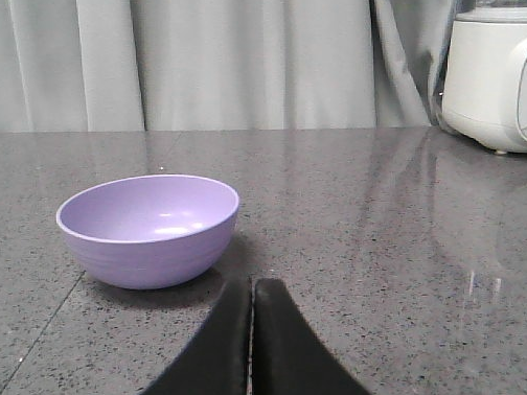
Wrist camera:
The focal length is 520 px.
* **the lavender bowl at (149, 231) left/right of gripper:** left
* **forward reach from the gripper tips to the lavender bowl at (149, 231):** 29.7 cm
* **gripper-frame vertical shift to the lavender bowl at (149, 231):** down by 12.1 cm
